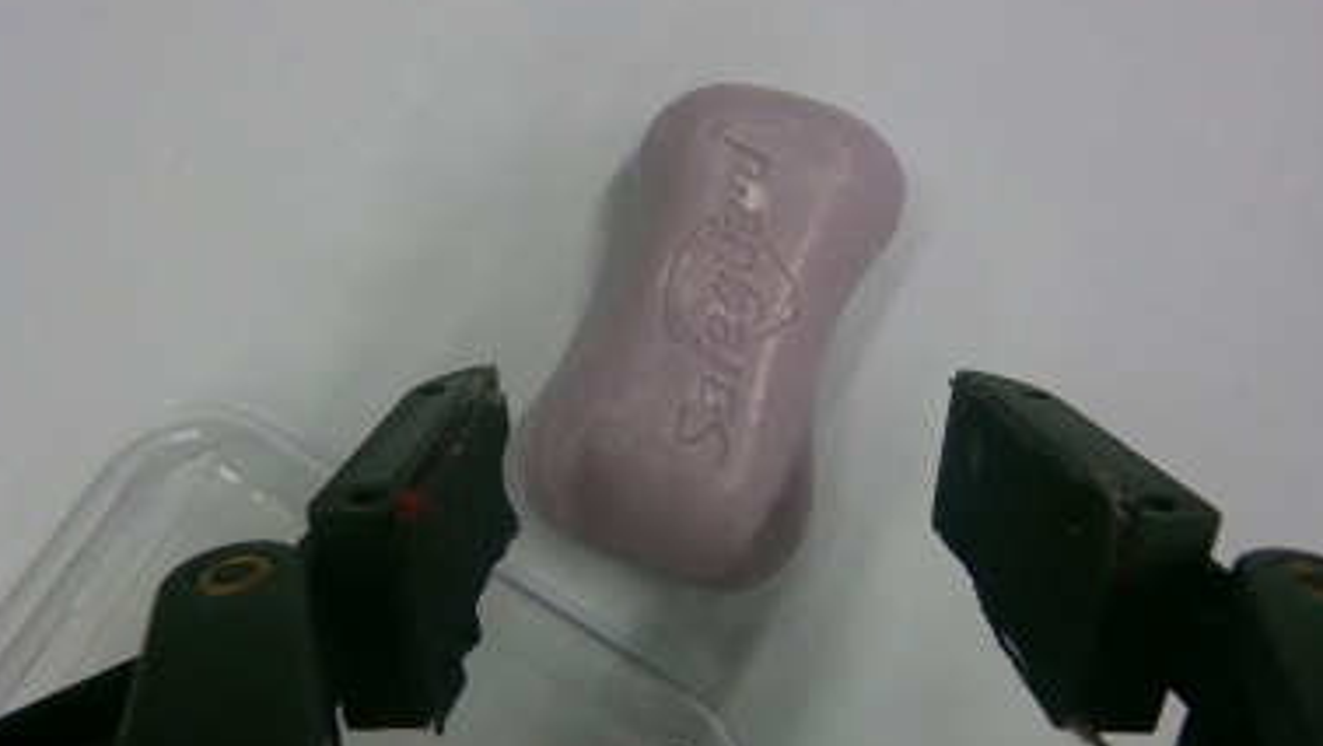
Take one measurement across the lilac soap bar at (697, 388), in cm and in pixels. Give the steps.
Physical span ≈ 8.8 cm
Edge pixels: (634, 557), (806, 98)
Span in pixels = √((806 − 634)² + (557 − 98)²) = 490 px
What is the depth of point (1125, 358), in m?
0.15
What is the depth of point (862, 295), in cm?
15.9
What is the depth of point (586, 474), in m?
0.12
